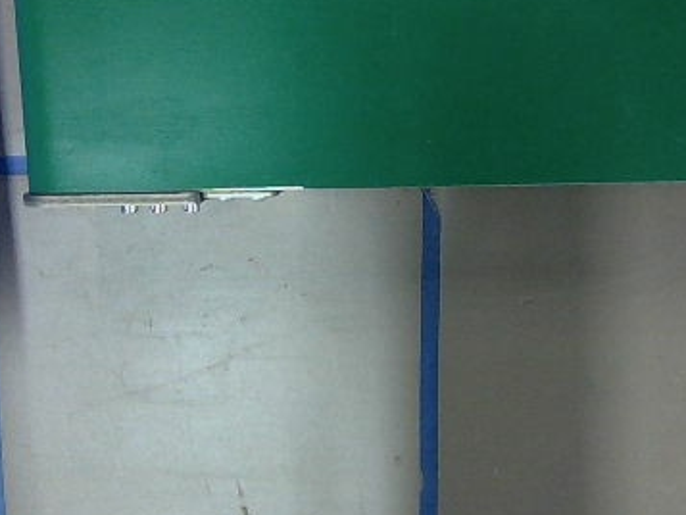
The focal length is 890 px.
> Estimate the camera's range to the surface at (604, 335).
18.9 inches
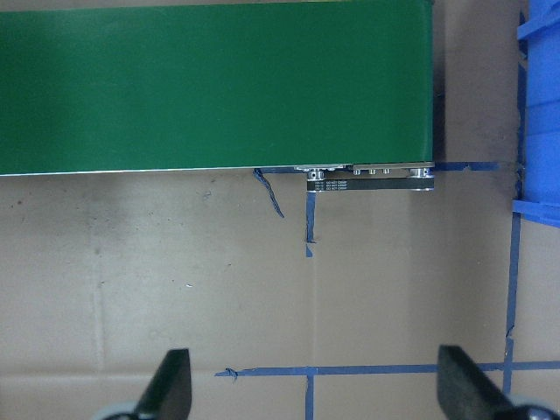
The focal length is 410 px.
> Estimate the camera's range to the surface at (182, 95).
15.1 inches
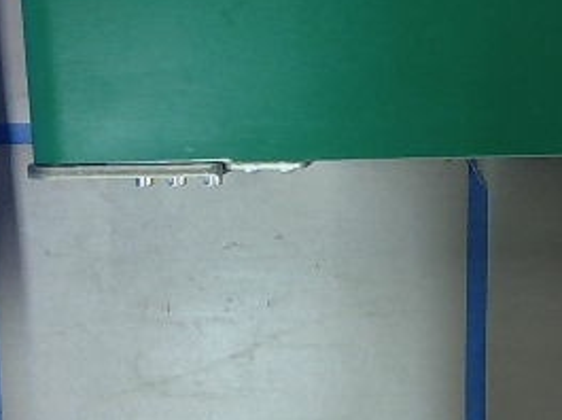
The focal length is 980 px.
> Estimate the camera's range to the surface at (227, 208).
18.9 inches
